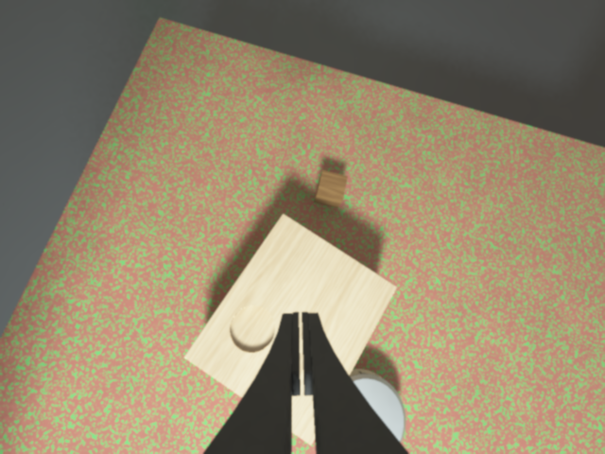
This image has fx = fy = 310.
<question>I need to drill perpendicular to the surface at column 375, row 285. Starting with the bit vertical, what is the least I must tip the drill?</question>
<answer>0°</answer>
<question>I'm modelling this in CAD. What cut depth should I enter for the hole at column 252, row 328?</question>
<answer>0.006 metres</answer>
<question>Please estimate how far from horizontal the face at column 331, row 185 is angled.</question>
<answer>0°</answer>
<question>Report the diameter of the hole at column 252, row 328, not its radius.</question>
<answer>0.042 metres</answer>
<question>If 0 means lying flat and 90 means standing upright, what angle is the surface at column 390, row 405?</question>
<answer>0°</answer>
